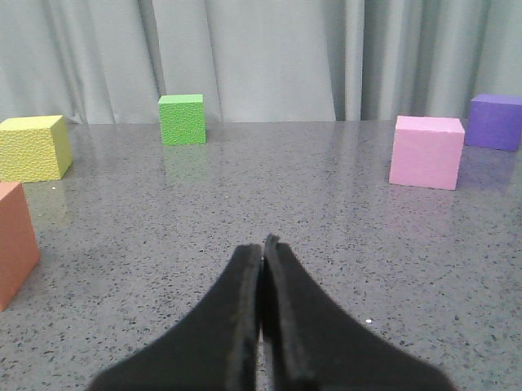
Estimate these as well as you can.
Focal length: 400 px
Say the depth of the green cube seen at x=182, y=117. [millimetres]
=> 553 millimetres
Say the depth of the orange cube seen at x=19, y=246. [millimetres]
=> 271 millimetres
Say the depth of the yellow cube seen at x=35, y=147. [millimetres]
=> 431 millimetres
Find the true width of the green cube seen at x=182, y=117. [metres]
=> 0.060 metres
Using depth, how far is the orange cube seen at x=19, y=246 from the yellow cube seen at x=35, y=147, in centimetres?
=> 19.5 centimetres
